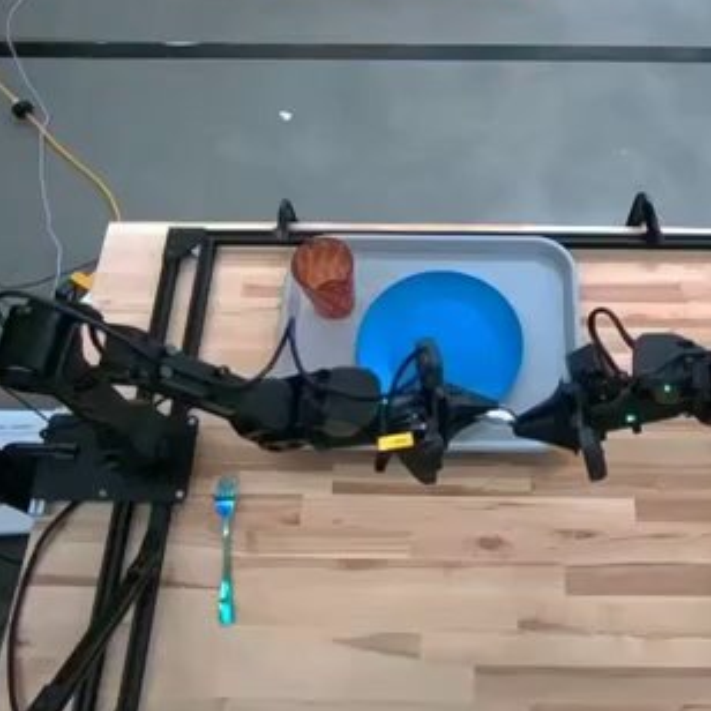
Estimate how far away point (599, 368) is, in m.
0.81
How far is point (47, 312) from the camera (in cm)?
68.7
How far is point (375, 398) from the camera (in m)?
0.83
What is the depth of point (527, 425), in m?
0.88
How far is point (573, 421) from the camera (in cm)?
84.8
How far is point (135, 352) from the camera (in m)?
0.69
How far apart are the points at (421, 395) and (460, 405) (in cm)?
4.7
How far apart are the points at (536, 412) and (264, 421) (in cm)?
32.0
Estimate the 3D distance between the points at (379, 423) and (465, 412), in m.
0.10
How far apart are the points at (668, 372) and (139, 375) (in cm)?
52.5
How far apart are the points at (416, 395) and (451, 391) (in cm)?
4.7
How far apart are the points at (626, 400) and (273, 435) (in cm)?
39.7
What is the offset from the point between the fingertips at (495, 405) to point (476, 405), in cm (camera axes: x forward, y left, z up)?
-2.1, 2.3, 0.1
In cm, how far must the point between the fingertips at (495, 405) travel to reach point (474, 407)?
3.3
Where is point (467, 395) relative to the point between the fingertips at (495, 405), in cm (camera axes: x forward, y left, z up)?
-1.2, 3.3, 1.2
